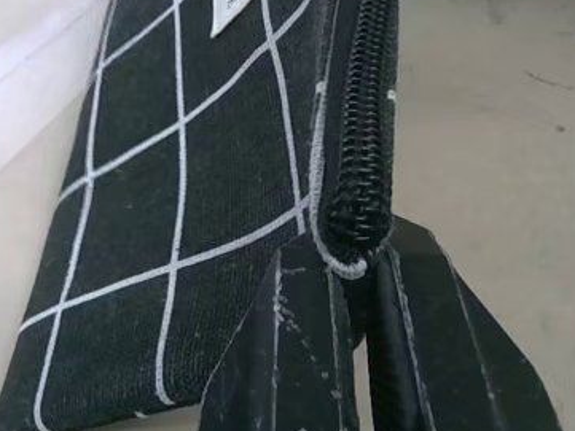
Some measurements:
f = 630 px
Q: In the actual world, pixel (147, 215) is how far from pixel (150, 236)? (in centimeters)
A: Roughly 0.8 cm.
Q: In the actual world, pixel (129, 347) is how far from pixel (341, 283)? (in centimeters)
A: Roughly 7.7 cm.
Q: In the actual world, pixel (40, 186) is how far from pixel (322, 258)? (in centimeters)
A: Roughly 14.9 cm.
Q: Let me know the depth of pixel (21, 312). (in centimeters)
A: 17.0 cm.
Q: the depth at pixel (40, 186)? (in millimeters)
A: Depth: 202 mm.
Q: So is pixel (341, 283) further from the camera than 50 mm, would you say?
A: yep
